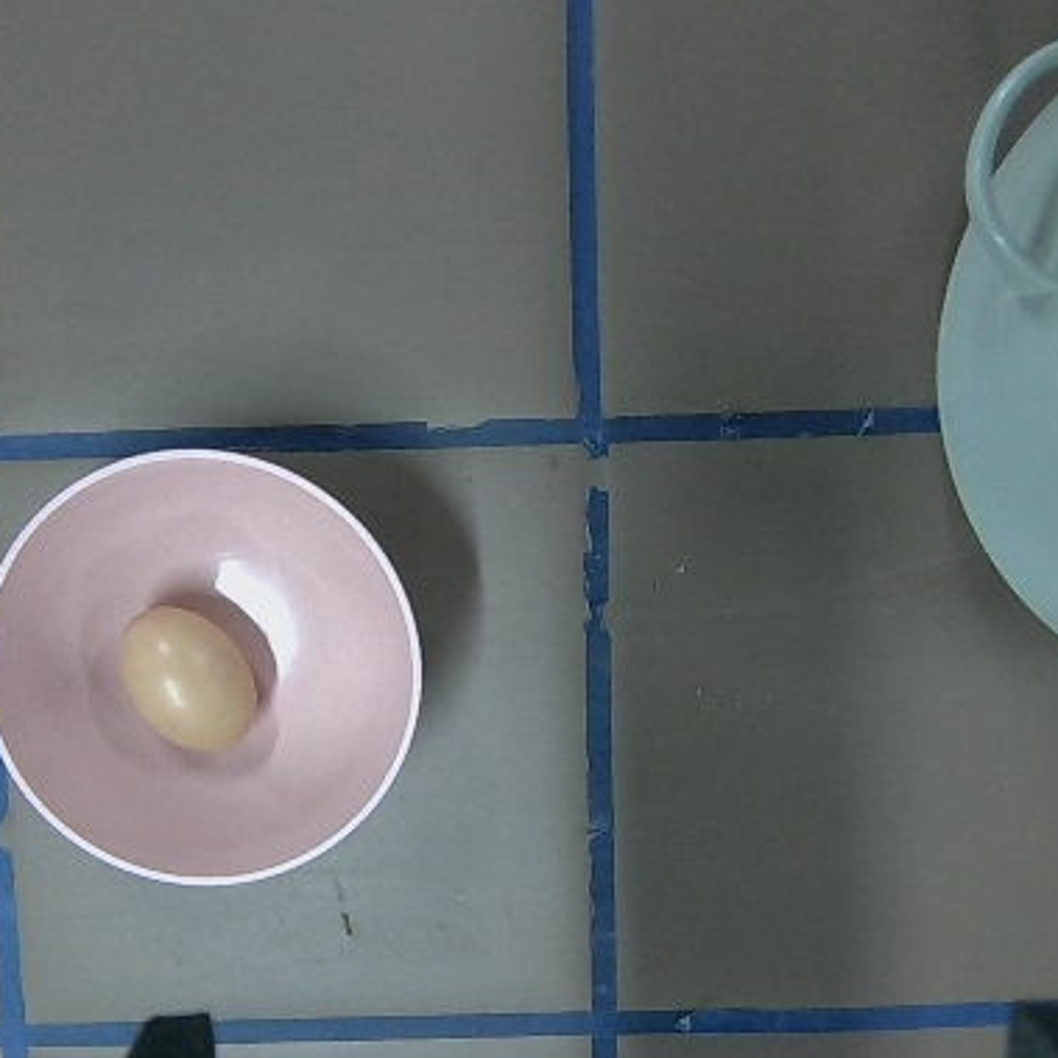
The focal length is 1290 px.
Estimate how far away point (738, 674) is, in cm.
50.4
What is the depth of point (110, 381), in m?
0.49
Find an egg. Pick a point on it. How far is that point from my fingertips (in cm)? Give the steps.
Where the fingertips would meet: pixel (601, 1043), depth ≈ 16.0 cm
Egg: pixel (188, 674), depth ≈ 47.6 cm
Ahead = object depth - fingertip depth = 47.6 - 16.0 = 31.6 cm
Right of the fingertips ≈ -12.9 cm
Down from the fingertips ≈ -2.1 cm
Straight-line distance = √(ahead² + right² + down²) = √(31.6² + (-12.9)² + (-2.1)²) = 34.2 cm
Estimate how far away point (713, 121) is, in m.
0.48
